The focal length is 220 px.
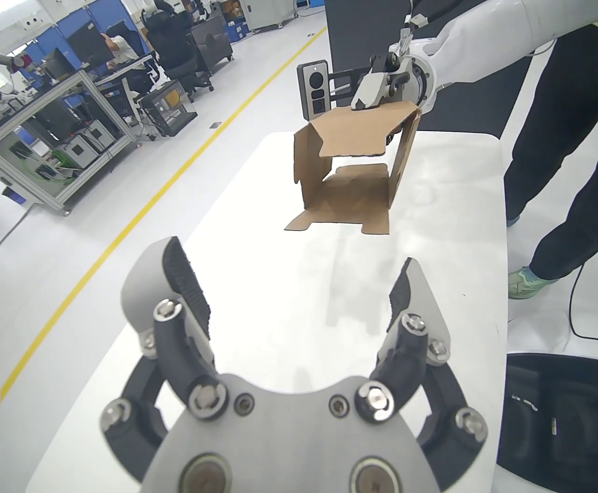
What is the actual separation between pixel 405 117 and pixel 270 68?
3784 millimetres

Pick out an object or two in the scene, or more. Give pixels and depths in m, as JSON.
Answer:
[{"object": "carton", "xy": [360, 130], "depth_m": 0.153}]

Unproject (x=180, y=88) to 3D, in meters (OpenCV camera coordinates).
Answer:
(-1.330, -1.922, 2.574)

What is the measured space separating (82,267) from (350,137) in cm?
224.9

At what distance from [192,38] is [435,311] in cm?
456.6

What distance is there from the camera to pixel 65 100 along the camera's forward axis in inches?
103.78

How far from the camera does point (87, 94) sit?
2337 millimetres

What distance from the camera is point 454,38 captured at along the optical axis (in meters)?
0.26

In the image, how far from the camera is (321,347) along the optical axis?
0.32 meters

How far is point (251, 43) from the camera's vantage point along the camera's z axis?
13.884 feet

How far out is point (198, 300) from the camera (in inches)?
3.93

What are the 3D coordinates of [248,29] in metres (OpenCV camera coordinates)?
(-0.951, -4.843, 4.640)

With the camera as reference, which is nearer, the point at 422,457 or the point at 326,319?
the point at 422,457

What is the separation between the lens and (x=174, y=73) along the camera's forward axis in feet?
9.68

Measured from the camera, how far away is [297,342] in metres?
0.33

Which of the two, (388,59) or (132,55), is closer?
(388,59)

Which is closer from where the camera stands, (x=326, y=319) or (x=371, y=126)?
(x=371, y=126)

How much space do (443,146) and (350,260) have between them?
347 mm
